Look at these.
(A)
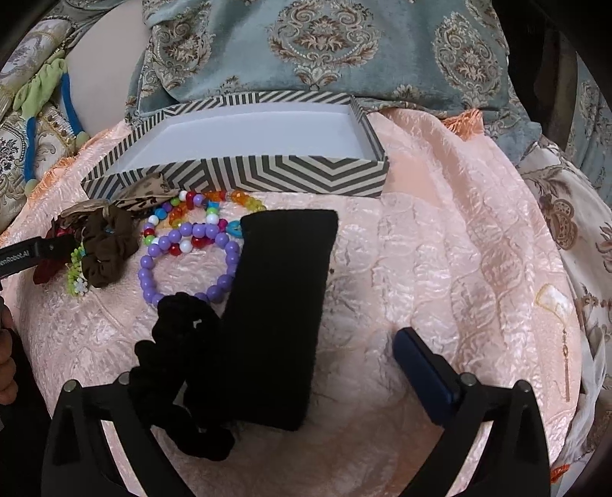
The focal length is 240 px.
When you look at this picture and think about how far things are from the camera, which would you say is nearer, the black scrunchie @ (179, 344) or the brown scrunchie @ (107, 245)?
The black scrunchie
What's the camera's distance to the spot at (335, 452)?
Around 0.072 m
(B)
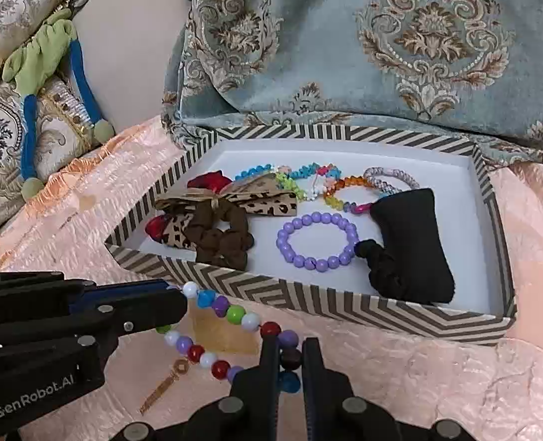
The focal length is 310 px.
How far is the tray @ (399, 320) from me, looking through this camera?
Around 0.164 m
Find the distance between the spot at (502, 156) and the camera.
Around 0.270 m
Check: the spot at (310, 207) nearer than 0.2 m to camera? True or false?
False
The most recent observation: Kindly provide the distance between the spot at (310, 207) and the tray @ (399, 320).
Around 0.149 m
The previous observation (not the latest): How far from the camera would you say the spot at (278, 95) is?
Around 0.299 m
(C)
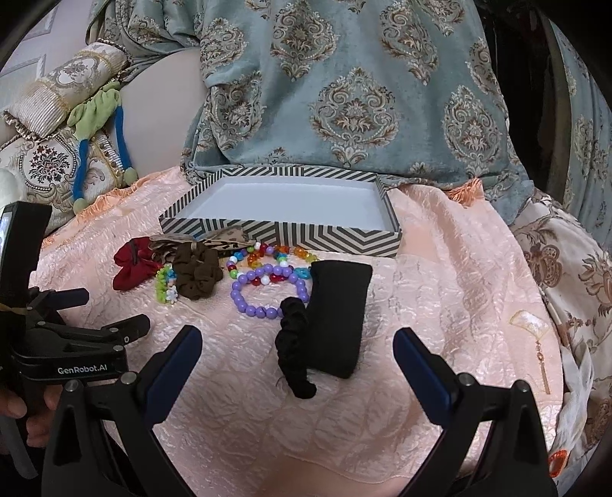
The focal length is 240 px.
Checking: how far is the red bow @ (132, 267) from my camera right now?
Around 0.232 m
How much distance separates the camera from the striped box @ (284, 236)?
Around 0.277 m
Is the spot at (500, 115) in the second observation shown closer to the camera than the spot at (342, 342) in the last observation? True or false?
False
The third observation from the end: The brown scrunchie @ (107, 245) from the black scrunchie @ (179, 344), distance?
Around 0.108 m
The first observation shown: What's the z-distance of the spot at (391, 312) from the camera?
Around 0.115 m
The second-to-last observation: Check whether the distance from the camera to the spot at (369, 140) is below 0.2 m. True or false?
False
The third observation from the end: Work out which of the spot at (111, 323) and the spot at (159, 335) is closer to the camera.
The spot at (159, 335)
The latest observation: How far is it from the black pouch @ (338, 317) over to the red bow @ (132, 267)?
Around 0.239 m
